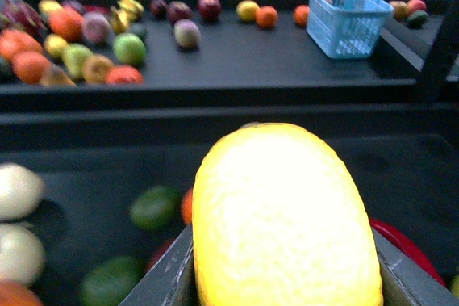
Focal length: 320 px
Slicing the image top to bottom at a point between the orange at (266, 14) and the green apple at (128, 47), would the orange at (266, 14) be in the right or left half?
right

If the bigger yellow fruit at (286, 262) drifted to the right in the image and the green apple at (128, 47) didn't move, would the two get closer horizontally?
no

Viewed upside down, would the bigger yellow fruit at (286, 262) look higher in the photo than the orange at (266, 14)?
yes

